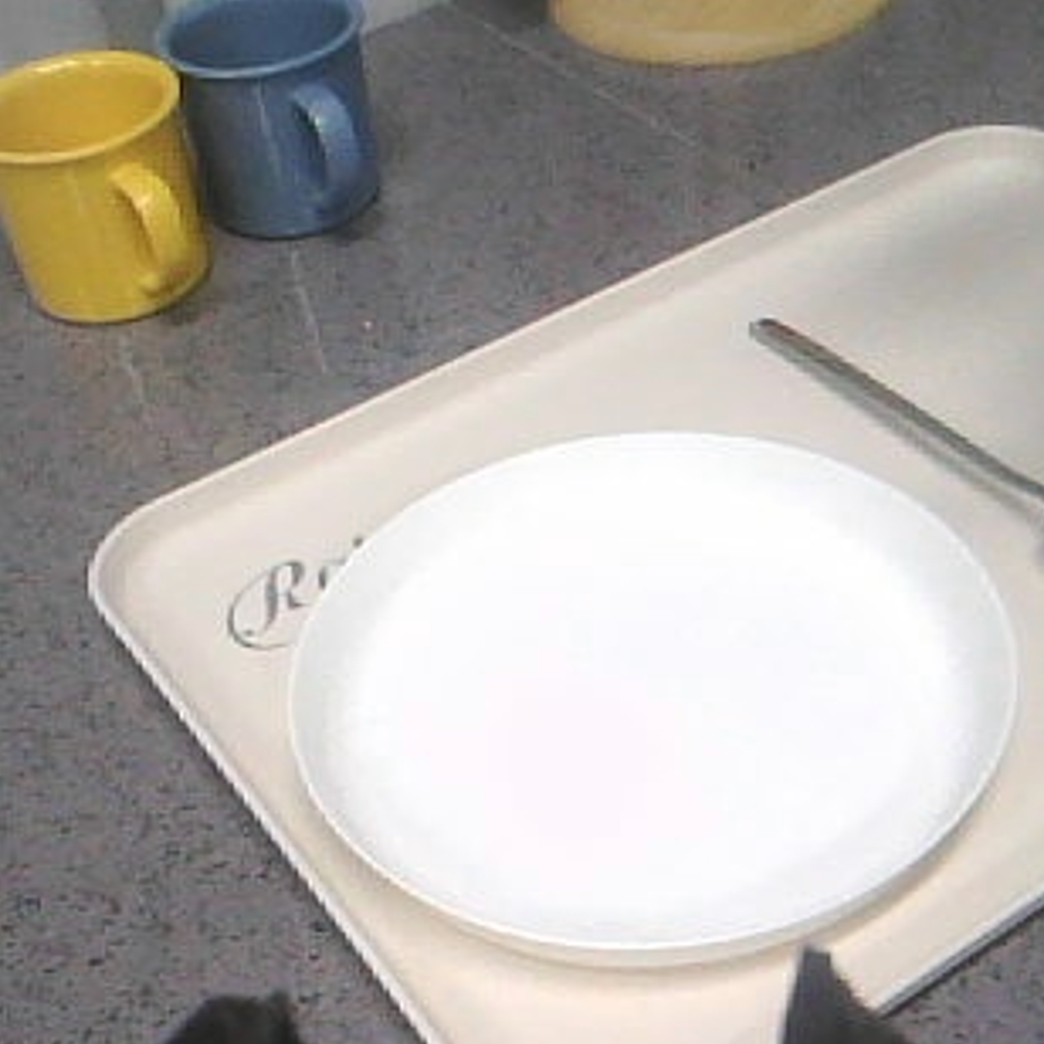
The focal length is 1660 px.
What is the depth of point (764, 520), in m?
0.470
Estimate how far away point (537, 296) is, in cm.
57.9
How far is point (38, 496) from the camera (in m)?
0.529
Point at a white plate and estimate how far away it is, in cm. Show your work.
Location: (655, 693)
Edges: (293, 699), (1015, 699)
Apparent size = 1015 - 293 = 722 px
Physical size ≈ 18.1 cm
Distance from the camera = focal length * physical size / apparent size = 1660 * 18.1 / 722 = 41.6 cm
